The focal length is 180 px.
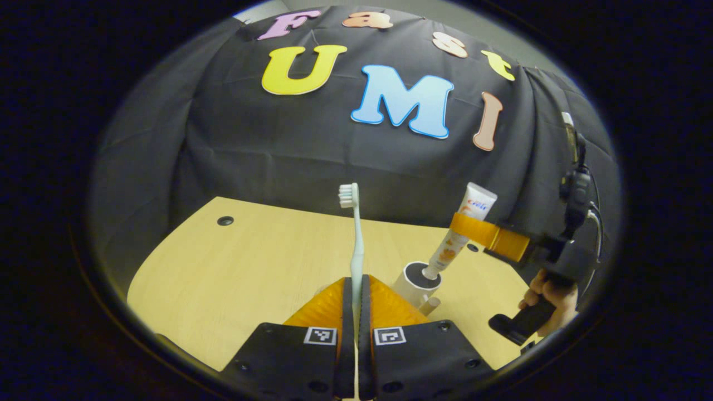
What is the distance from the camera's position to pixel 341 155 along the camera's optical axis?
701mm

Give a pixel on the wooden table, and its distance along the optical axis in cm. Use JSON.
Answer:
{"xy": [223, 261], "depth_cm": 33.9}

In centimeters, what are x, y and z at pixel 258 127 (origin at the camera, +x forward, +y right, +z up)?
(62.2, -43.1, 39.1)

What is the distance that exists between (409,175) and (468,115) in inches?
18.10

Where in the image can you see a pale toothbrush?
(357, 245)

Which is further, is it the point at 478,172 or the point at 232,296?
the point at 478,172

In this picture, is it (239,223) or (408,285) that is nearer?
(408,285)

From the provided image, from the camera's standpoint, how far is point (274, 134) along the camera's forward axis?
25.40 inches

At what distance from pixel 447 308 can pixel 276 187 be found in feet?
2.649

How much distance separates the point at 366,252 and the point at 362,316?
1.474 ft

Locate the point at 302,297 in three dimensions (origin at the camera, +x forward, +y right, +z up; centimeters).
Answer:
(31.7, -11.3, -21.7)

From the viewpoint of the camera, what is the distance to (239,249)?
1.312 feet

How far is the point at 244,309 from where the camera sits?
0.241 metres

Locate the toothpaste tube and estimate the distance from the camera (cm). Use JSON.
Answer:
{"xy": [447, 252], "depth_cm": 24.0}

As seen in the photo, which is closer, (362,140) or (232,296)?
(232,296)

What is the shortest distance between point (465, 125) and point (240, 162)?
3.477 ft

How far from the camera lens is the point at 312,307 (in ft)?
0.294

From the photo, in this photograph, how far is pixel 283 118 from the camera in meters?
0.621

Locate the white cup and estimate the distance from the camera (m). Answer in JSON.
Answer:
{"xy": [414, 288], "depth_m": 0.260}

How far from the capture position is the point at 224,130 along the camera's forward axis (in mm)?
590

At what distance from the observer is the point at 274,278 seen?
0.346m
